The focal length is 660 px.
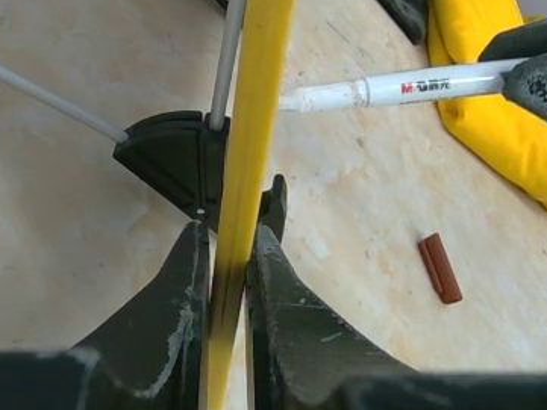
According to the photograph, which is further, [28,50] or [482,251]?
[482,251]

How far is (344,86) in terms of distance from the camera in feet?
0.644

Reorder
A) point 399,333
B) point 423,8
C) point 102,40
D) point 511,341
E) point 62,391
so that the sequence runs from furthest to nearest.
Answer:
point 423,8 → point 511,341 → point 399,333 → point 102,40 → point 62,391

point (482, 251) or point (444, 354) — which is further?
point (482, 251)

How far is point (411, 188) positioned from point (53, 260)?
277 mm

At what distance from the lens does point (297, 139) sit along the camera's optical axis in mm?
355

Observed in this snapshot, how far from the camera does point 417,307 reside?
0.367 m

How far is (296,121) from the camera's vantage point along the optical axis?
0.363 metres

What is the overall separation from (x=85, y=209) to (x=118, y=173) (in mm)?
25

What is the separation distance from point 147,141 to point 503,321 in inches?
11.96

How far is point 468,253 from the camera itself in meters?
0.451

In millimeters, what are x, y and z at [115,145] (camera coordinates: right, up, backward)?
(-57, 21, -233)

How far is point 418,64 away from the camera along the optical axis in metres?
0.562

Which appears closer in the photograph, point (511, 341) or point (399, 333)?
point (399, 333)

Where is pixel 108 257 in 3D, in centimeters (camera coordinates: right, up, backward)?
(-5.7, -1.8, -22.5)

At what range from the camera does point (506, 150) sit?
549mm

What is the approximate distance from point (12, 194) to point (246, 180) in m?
0.132

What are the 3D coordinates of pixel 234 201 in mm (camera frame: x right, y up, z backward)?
(-7, 1, -107)

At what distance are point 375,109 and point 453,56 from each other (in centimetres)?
15.3

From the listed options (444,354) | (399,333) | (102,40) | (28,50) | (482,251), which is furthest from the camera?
(482,251)

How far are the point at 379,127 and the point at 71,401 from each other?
413mm

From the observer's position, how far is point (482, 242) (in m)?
0.474

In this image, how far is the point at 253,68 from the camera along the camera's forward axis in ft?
0.289
